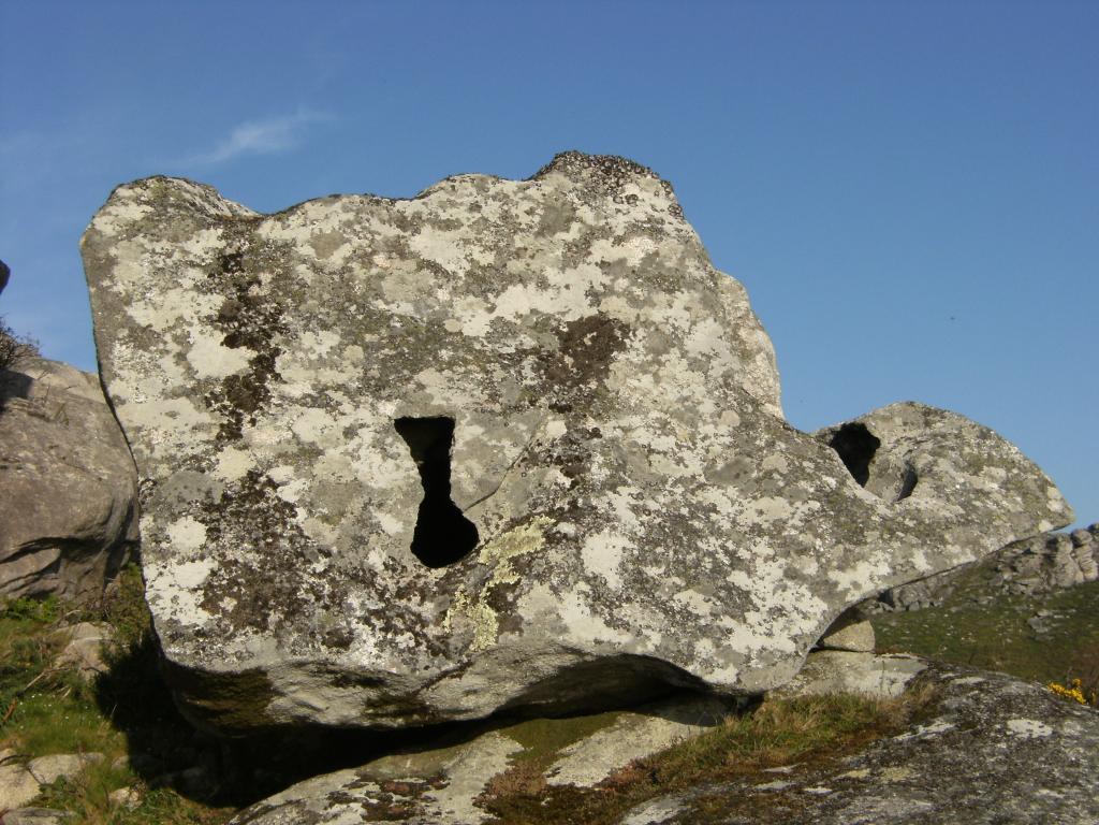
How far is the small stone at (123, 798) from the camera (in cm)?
878.1
